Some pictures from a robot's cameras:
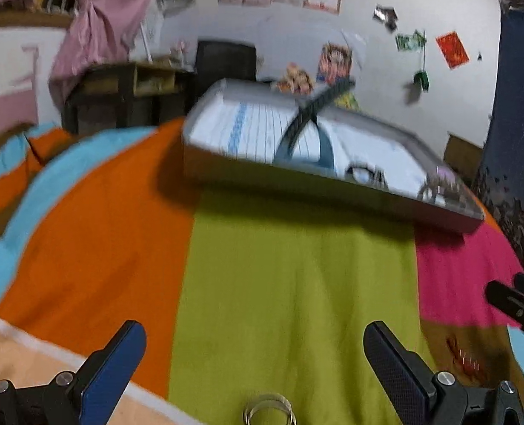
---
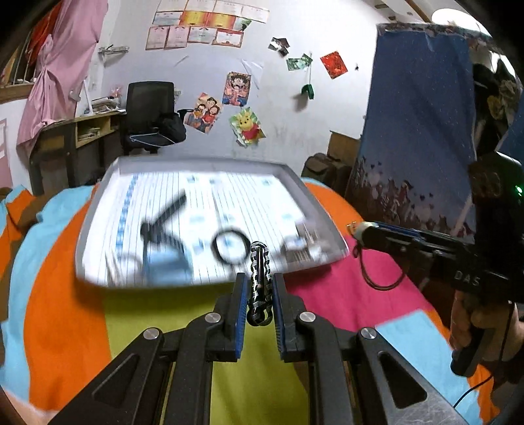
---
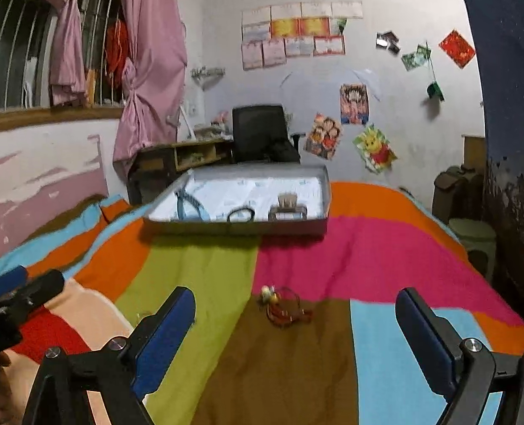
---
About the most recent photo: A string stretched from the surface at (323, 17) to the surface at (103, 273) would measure 99.9 inches.
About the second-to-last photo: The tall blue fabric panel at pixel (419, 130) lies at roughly 25.3 inches from the camera.
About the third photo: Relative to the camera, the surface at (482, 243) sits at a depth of 30.8 inches.
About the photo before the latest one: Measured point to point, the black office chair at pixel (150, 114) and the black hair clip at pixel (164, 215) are 63.8 inches apart.
